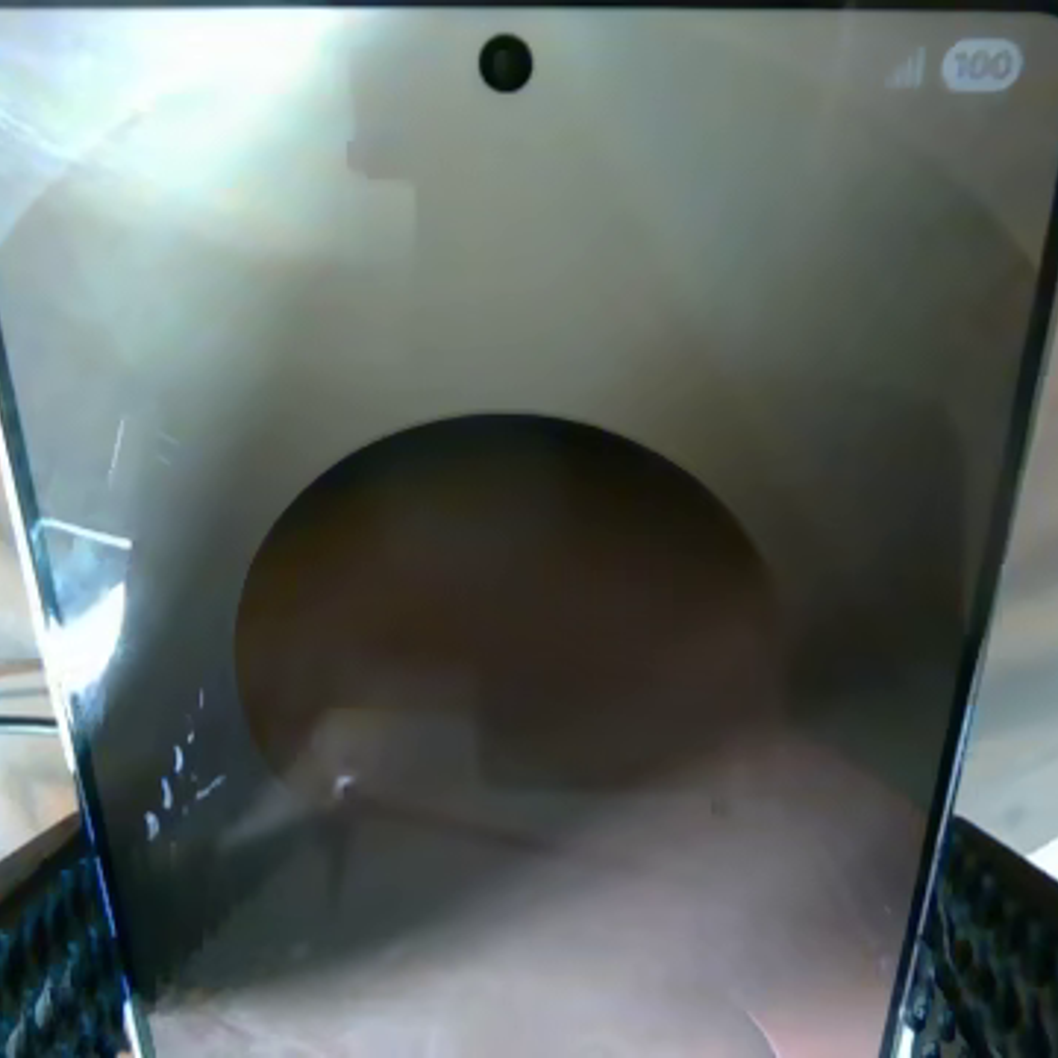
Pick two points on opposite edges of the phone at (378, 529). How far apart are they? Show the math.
Real span ≈ 7.9 cm
Edges: (19, 529), (1006, 529)
Span in the image = 1006 − 19 = 987 px
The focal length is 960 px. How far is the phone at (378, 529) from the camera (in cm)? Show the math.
Depth = focal length × real span / span in the image = 960 × 7.9 / 987 = 7.7 cm
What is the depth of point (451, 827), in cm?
8.6
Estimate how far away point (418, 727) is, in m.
0.082
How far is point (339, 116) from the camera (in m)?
0.065
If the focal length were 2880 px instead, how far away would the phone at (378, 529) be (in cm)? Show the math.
Depth = focal length × real span / span in the image = 2880 × 7.9 / 987 = 23.1 cm
